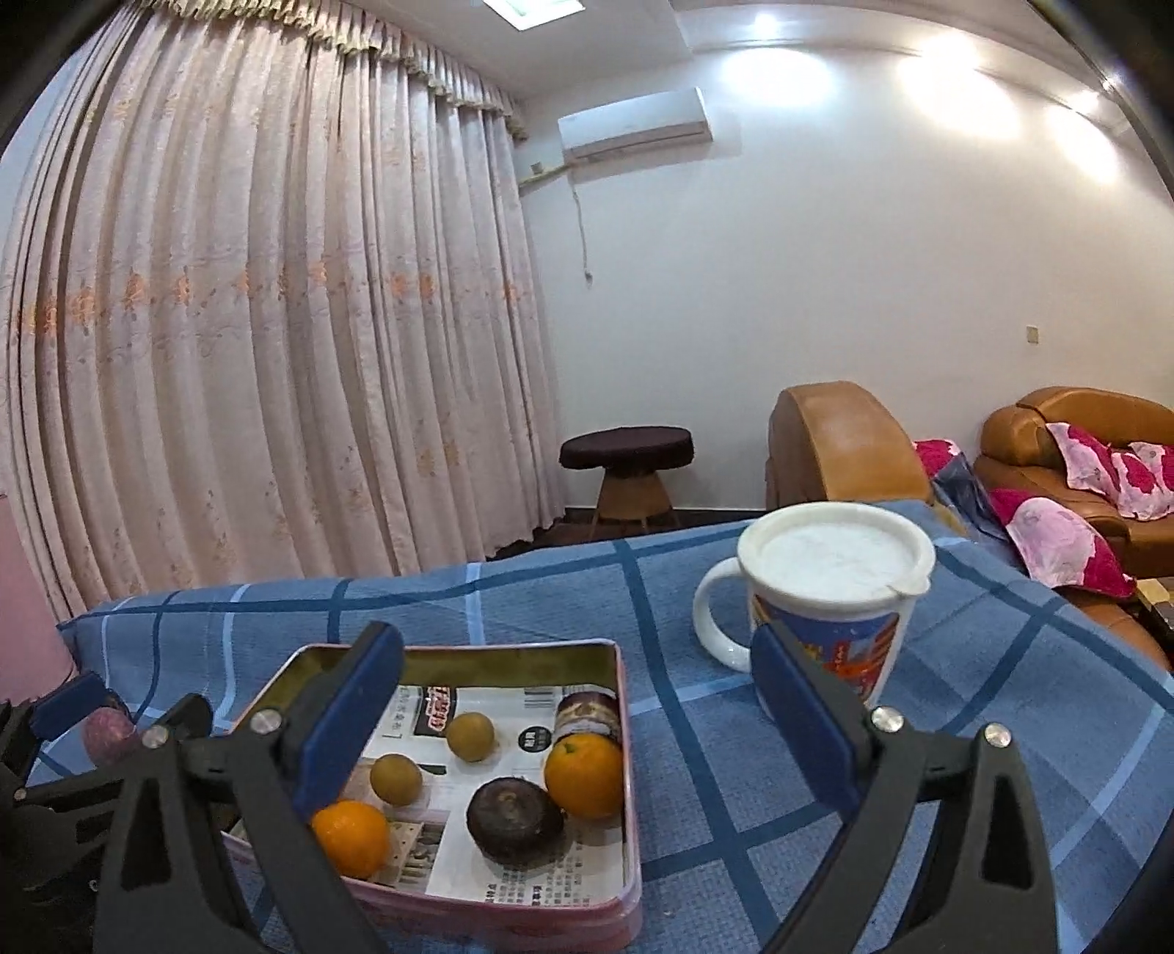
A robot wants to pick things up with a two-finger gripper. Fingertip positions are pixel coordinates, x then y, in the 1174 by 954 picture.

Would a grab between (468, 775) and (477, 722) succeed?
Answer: Yes

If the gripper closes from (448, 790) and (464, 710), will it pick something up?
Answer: No

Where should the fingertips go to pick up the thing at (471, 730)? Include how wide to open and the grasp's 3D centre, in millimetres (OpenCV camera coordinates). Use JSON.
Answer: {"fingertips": [[422, 750], [525, 741]], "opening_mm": 57, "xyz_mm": [-53, 129, 209]}

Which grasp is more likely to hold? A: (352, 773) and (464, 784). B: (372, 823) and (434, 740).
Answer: A

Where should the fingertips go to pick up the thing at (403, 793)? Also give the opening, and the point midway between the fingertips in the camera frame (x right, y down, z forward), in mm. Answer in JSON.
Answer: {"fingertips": [[362, 783], [443, 798]], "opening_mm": 47, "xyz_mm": [-85, 142, 176]}

